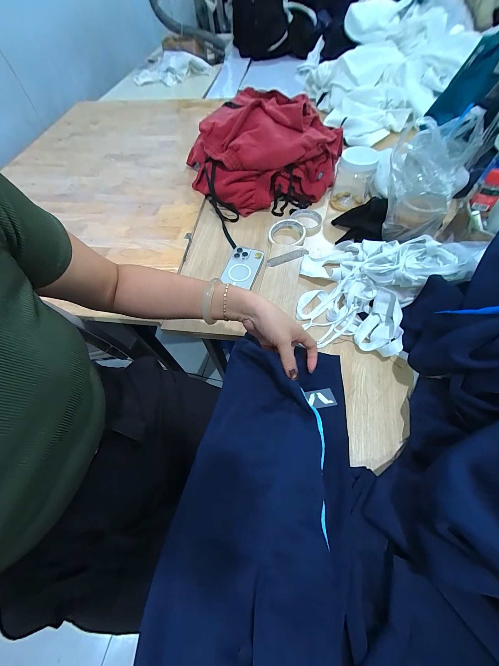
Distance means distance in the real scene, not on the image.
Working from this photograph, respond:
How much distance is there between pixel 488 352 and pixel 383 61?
3.744ft

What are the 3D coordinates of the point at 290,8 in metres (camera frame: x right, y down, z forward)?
(0.197, -1.544, 1.140)

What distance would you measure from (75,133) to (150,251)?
2.532 feet

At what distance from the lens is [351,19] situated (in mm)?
1011

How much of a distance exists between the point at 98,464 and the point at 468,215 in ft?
2.618

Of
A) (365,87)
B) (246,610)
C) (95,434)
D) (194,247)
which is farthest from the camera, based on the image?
(365,87)

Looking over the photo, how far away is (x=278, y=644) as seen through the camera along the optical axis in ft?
0.625

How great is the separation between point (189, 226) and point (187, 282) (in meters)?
0.386

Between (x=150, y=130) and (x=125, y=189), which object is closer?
(x=125, y=189)

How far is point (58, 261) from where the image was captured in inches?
9.68

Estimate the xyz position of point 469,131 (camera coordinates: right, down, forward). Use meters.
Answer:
(0.486, -0.446, 0.530)

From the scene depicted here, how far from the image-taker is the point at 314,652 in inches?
7.33

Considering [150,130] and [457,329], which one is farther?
[150,130]

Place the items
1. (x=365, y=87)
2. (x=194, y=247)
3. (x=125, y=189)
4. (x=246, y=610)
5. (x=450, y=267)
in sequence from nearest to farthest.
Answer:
(x=246, y=610) → (x=450, y=267) → (x=194, y=247) → (x=125, y=189) → (x=365, y=87)

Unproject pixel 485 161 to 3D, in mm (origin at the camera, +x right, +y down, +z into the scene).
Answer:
(624, -453, 631)

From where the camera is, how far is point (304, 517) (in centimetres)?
26.8

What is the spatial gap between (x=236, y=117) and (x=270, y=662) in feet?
3.205

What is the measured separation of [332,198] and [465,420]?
2.098 ft

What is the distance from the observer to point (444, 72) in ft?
2.715

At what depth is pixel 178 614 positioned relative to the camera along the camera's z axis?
0.235m

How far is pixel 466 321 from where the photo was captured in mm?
304

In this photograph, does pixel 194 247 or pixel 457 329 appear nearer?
pixel 457 329

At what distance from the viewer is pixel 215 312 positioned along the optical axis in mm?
347
